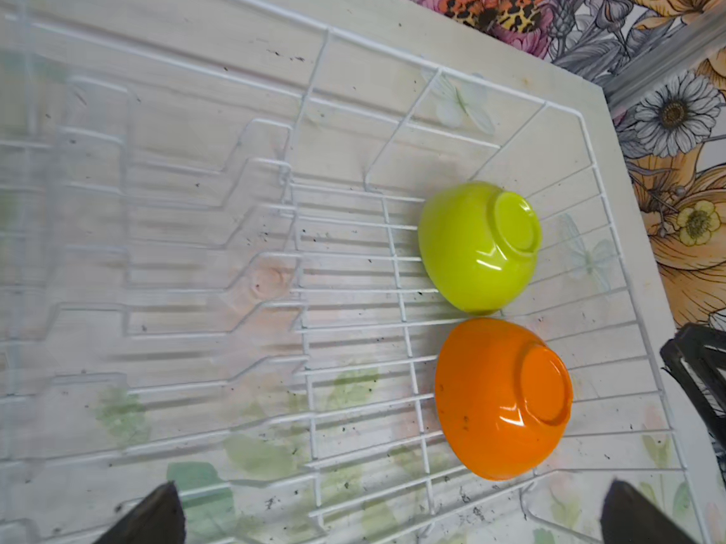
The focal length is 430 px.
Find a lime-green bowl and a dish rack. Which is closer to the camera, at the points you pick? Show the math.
Lime-green bowl: at (480, 229), depth ≈ 32.8 cm
Dish rack: at (121, 293), depth ≈ 25.4 cm
Compare the depths: 25.4 < 32.8
Closer: dish rack
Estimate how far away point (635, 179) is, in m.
0.725
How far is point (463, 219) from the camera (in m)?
0.333
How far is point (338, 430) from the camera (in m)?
0.300
